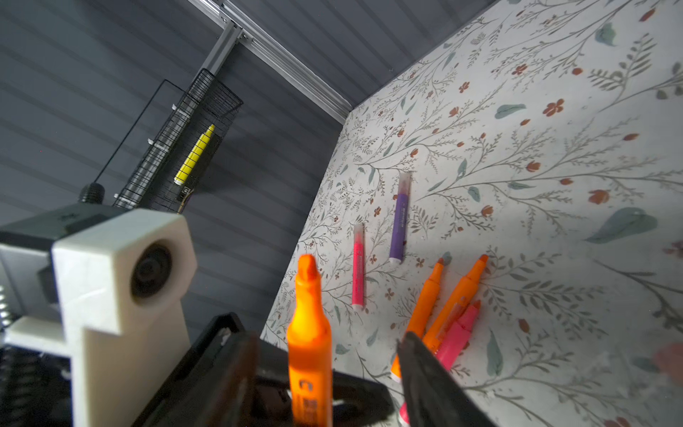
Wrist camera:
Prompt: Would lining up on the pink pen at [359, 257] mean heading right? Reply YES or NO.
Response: YES.

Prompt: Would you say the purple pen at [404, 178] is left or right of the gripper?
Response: Right.

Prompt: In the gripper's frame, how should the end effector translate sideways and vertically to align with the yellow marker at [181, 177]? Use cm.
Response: Left: 27.2 cm, down: 5.5 cm.

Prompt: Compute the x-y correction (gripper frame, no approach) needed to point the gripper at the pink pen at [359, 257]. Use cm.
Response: Right: 4.0 cm, down: 13.7 cm.

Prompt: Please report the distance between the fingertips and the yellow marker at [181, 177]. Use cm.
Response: Around 44.1 cm.

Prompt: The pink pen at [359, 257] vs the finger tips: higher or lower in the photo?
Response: Higher.

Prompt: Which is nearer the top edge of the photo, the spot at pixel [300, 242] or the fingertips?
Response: The spot at pixel [300, 242].

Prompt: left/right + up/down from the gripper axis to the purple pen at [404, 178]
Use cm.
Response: Right: 10.7 cm, down: 3.3 cm.

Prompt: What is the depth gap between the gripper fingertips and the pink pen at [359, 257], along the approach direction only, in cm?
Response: Around 23.6 cm.

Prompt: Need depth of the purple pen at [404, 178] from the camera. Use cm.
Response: Around 36.0 cm.

